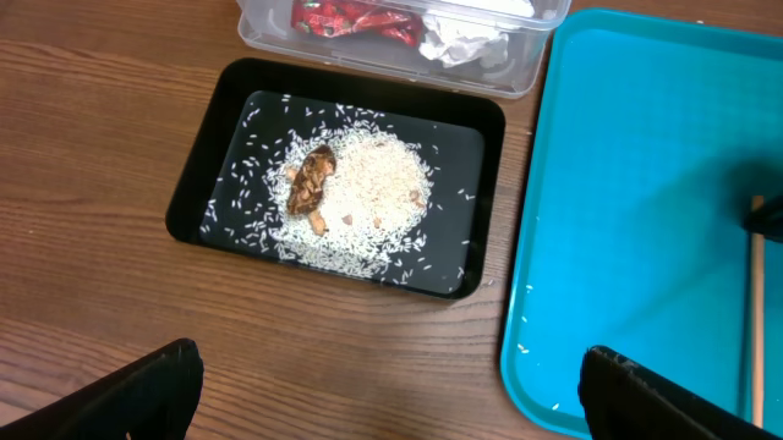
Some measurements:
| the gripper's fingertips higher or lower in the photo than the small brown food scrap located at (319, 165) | lower |
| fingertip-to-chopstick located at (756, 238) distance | 41 cm |
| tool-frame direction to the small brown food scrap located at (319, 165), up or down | down |
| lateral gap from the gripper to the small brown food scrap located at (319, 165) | 7 cm to the left |
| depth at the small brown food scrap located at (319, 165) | 37 cm |
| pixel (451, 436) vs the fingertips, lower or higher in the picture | lower |
